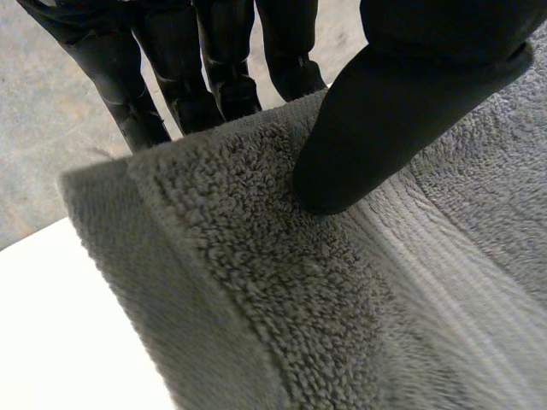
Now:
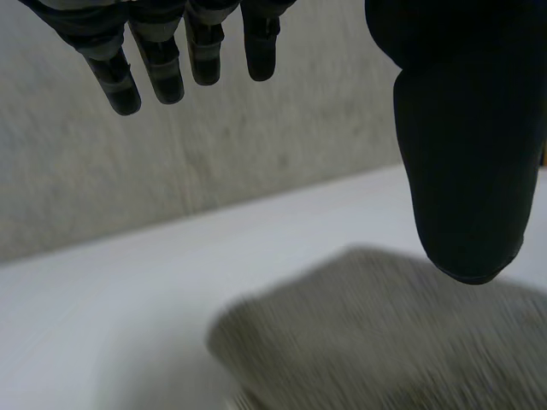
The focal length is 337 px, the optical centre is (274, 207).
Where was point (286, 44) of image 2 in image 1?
out of view
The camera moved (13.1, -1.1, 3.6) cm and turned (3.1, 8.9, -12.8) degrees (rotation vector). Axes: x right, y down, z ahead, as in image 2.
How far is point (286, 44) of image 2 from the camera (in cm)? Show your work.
In image 1: out of view, so can't triangulate
Depth by eye ≈ 66.7 cm
